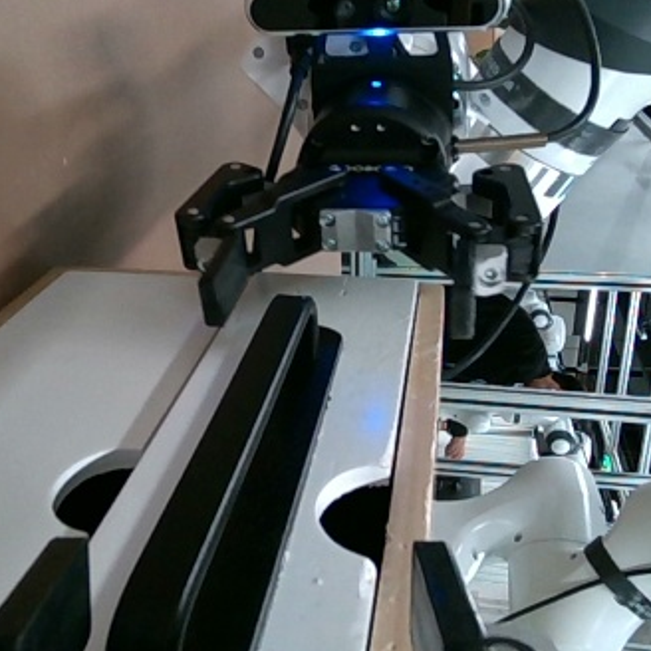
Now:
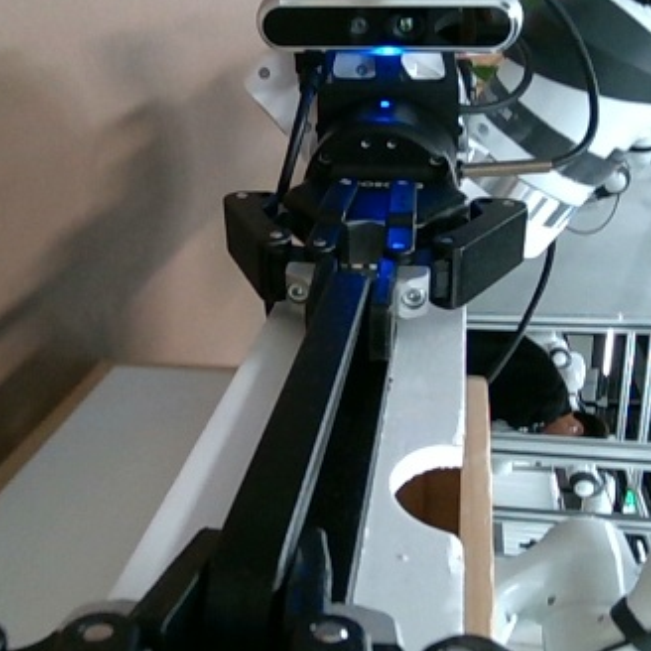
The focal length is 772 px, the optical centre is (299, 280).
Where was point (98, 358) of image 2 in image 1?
[53, 267]
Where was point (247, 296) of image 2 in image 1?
hidden
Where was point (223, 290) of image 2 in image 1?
hidden
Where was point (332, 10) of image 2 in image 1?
moved
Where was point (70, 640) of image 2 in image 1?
on the gripper
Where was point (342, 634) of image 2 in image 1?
on the gripper
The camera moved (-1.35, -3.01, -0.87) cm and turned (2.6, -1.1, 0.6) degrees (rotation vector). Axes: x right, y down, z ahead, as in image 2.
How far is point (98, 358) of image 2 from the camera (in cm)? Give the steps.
Match in image 1: (53, 267)
Lens distortion: small
With the camera's turn undone = (53, 267) rotated by (-2.6, 1.1, -0.6) degrees = (69, 304)
Parallax in y = 304 - 358 = -54 px
Pixels from centre = 304 - 280 = 24 px
Depth = (focal length * move down - pixels from centre * move ahead) / parallax = (772 * (-3.01) - 24 * (-0.87)) / (-54) = (-2323.72 - (-20.88)) / (-54) = -2302.84 / (-54) = 42.6 cm
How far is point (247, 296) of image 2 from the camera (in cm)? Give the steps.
Match in image 1: hidden, so can't triangulate
Estimated depth ~ 72.1 cm
